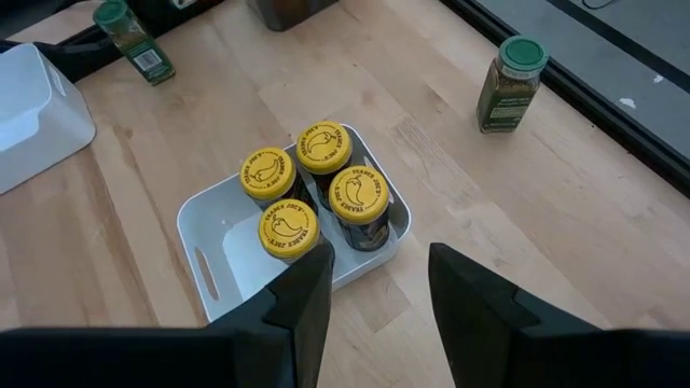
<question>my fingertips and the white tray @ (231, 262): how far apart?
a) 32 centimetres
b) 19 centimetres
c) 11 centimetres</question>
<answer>a</answer>
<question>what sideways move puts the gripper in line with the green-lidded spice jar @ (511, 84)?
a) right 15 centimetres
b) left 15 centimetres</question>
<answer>a</answer>
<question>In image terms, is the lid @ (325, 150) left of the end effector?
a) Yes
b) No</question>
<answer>a</answer>
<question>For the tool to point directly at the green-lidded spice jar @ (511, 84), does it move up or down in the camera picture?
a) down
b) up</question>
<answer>b</answer>
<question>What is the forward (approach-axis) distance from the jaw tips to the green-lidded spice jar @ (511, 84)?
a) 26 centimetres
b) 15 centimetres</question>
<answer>a</answer>
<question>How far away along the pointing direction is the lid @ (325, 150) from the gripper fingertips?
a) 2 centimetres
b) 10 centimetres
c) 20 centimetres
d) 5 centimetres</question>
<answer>c</answer>
